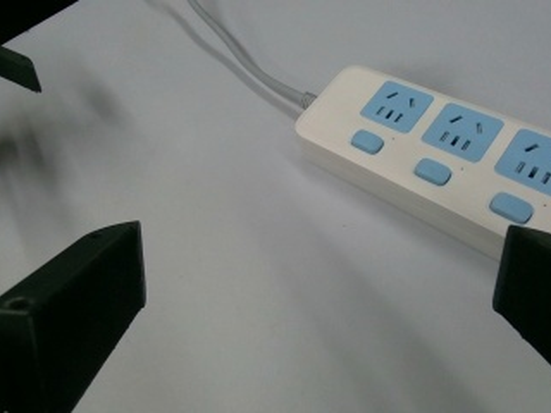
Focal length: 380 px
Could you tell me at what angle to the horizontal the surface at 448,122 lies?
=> approx. 1°
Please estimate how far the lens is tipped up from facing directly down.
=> approx. 32°
